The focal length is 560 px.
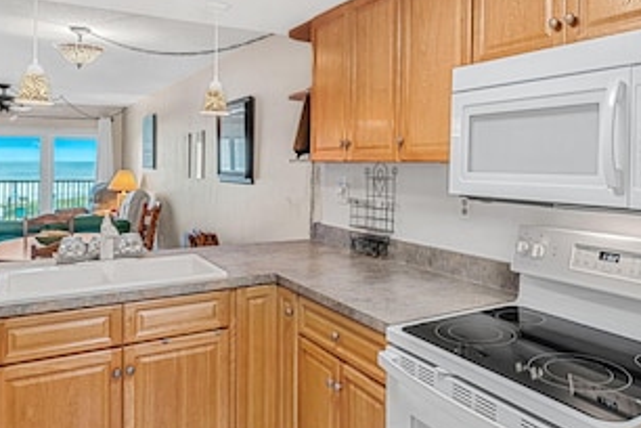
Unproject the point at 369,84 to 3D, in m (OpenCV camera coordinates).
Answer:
(0.22, -0.55, 2.33)

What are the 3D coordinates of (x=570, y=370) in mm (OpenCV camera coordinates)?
(612, 374, 1340)

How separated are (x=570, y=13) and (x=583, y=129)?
351 millimetres

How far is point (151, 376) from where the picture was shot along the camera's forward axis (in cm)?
227

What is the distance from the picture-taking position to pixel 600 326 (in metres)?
1.62

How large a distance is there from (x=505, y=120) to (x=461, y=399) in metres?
0.76

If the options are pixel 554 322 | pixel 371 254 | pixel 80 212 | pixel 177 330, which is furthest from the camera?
pixel 80 212

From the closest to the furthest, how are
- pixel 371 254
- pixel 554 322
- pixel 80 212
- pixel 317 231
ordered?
pixel 554 322, pixel 371 254, pixel 317 231, pixel 80 212

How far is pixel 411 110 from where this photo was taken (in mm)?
2077

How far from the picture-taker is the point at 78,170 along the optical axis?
9.66 m

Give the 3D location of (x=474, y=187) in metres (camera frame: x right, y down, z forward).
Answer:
(0.47, -0.08, 1.66)

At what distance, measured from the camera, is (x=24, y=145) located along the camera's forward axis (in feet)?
30.4

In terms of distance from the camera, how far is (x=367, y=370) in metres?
1.86

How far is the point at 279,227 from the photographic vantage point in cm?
383

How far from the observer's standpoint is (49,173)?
9.38m

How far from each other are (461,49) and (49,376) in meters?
1.82

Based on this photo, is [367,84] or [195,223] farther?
[195,223]

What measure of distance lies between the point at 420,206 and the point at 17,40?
3.55 m

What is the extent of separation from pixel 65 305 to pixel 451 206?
4.86ft

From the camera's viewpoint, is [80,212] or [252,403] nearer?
[252,403]

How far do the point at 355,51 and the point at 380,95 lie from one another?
0.98 feet

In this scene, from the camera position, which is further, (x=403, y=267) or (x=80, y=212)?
(x=80, y=212)

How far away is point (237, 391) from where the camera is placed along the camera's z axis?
2.44 meters
